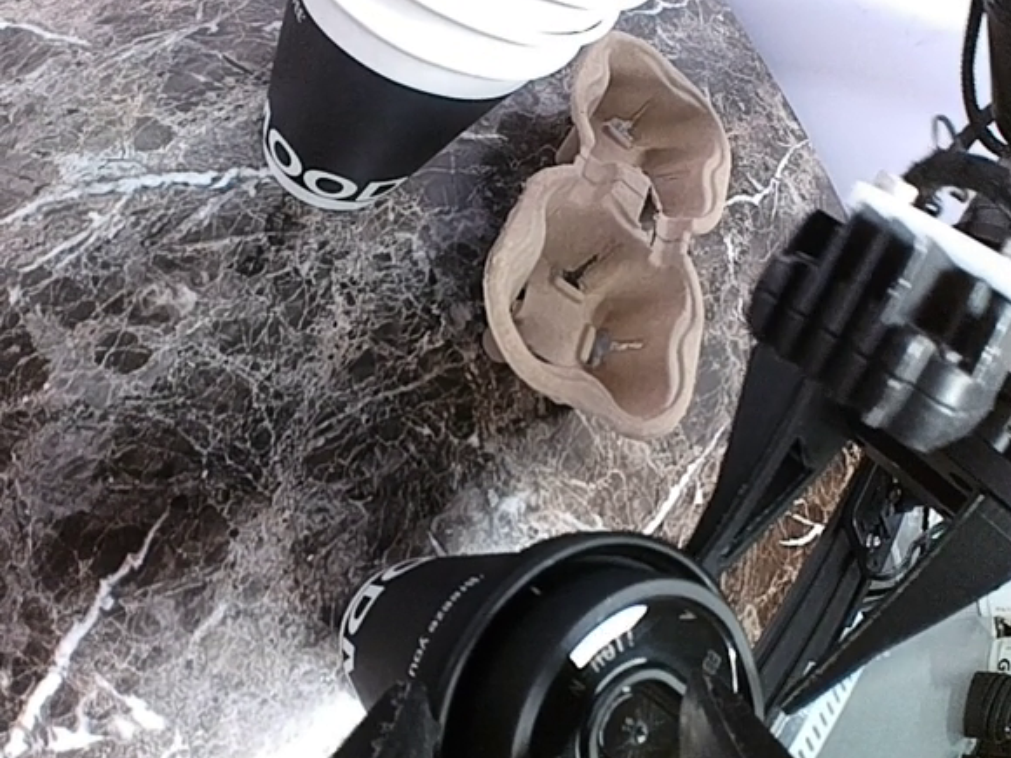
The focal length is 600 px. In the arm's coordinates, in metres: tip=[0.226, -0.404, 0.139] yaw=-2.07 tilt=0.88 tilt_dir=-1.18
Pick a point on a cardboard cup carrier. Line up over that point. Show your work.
Cardboard cup carrier: pixel (602, 269)
Spot straight below the gripper: (557, 709)
Error right in the picture ≈ 0.108 m
Error up in the picture ≈ 0.147 m
Picture right, in the arm's axes = (cos(yaw), sin(yaw)) = (cos(-2.07), sin(-2.07)) = (-0.479, -0.878)
Picture up, in the arm's axes = (-sin(yaw), cos(yaw)) = (0.878, -0.479)
Move = error right * picture right + error up * picture up = 0.108 * (-0.479, -0.878) + 0.147 * (0.878, -0.479) = (0.077, -0.165) m
Target = tip + move = (0.226, -0.404) + (0.077, -0.165) = (0.303, -0.569) m
Length of the move = sqrt(0.077^2 + (-0.165)^2) = 0.182 m
Lined up before the move (within 0.02 m)? 0.182 >= 0.02, so no
